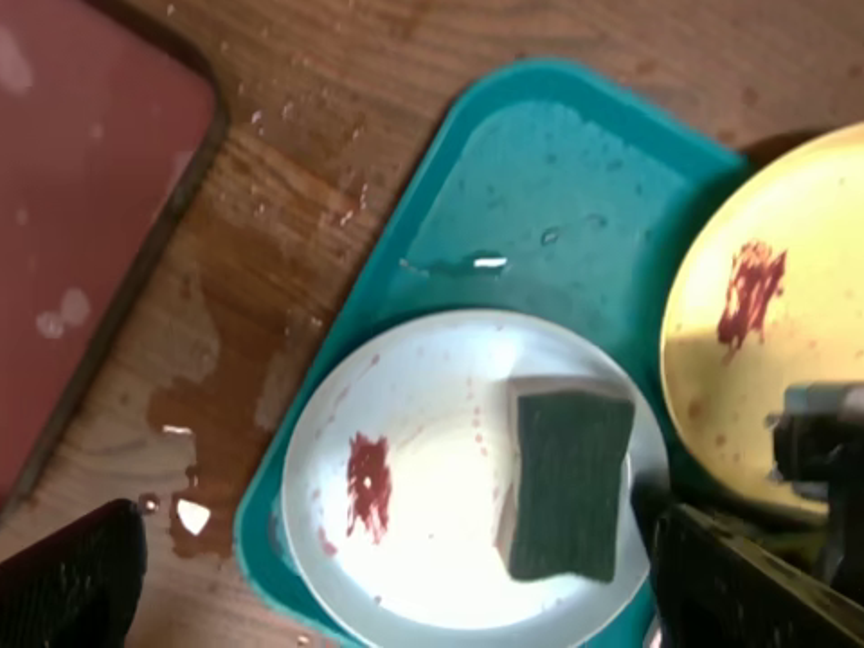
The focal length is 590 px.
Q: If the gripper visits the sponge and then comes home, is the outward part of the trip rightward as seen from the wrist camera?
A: Yes.
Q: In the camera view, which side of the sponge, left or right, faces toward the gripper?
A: Left.
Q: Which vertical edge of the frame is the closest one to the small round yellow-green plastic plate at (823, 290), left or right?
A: Right.
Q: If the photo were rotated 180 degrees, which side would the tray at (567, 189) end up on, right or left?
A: Left.
